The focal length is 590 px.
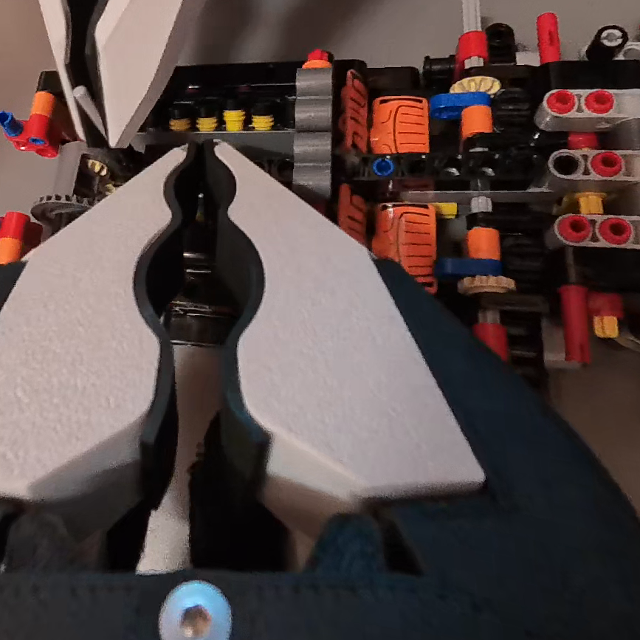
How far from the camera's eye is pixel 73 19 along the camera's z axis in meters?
0.115

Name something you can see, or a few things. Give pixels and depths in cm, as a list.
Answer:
- lego model (489, 191): 15.3 cm

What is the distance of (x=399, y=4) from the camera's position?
7.62 inches

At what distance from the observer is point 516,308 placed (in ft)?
0.495

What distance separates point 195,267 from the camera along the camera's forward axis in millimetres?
150

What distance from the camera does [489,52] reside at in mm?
165
